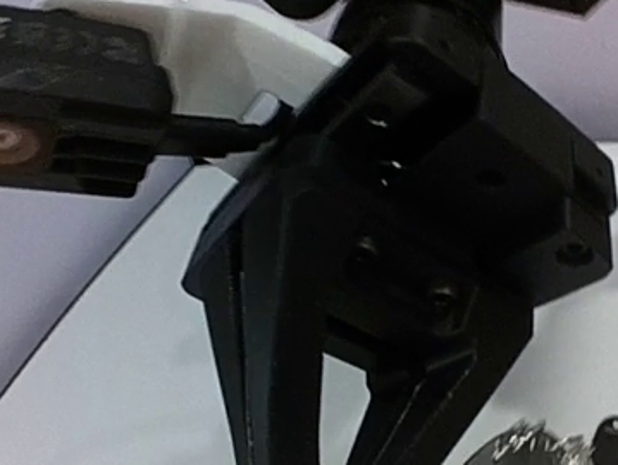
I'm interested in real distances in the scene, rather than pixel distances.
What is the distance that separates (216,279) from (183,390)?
0.391 metres

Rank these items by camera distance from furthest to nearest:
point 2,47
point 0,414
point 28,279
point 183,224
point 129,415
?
point 183,224 → point 28,279 → point 0,414 → point 129,415 → point 2,47

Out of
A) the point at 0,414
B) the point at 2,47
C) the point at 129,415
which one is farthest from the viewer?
the point at 0,414

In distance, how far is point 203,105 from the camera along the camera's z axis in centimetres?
13.7

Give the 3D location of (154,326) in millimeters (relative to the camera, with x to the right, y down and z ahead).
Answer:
(-158, 93, 583)

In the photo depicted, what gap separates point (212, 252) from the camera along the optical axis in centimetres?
13.4

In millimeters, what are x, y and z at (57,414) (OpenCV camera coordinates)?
(-246, 170, 519)

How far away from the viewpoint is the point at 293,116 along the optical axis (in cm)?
13.3

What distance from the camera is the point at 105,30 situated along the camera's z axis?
0.357 feet

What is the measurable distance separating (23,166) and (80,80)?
2.7 cm

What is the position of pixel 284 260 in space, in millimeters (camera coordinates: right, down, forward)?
(-4, 5, 105)

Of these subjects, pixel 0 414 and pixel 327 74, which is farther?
pixel 0 414

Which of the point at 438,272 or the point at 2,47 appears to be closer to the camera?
the point at 2,47

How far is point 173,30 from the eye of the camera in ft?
0.395

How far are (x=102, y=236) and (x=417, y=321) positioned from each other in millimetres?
700

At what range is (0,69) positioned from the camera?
9.6 cm

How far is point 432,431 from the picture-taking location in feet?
0.368

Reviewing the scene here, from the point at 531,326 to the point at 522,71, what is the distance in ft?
1.929

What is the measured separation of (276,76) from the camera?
130mm

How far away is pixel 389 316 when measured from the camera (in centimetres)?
12.1

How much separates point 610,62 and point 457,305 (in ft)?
1.941

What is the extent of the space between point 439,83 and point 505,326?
0.055m
